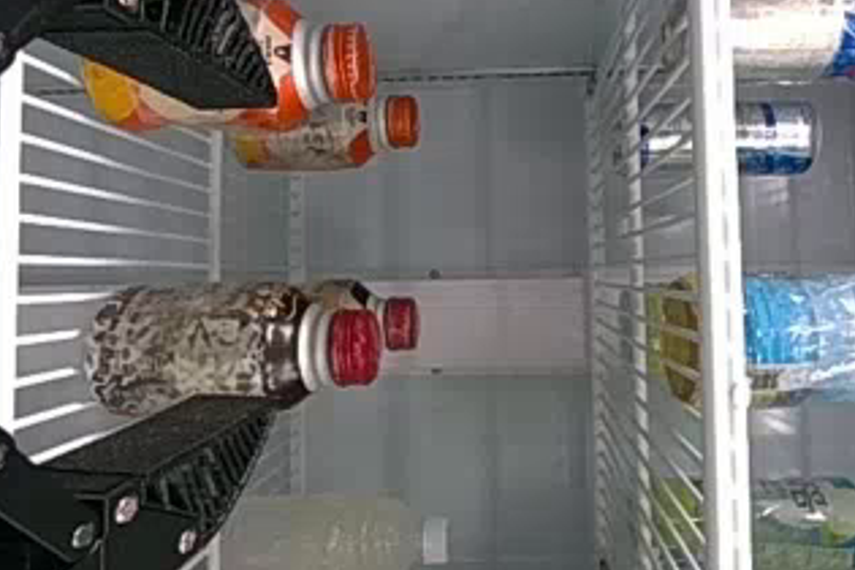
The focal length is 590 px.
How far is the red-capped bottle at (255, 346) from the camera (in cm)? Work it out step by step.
True size ≈ 13.4 cm
Opposite edges: (87, 351), (378, 344)
Size in the image = sqrt((378 - 87)^2 + (351 - 344)^2) = 291 px
Distance from the camera = focal length * true size / size in the image = 590 * 13.4 / 291 = 27.2 cm
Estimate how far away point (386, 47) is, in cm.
48.5
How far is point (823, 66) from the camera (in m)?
0.27
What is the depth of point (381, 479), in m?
0.57
